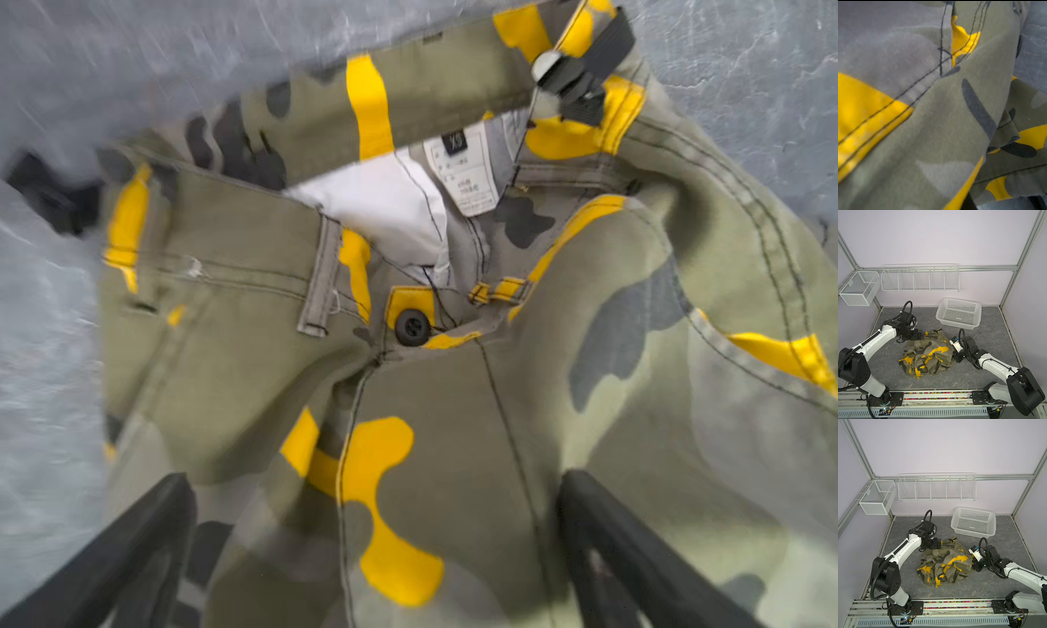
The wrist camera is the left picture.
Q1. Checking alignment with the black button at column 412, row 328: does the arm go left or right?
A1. Right.

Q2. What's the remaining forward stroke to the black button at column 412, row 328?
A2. Roughly 4 inches.

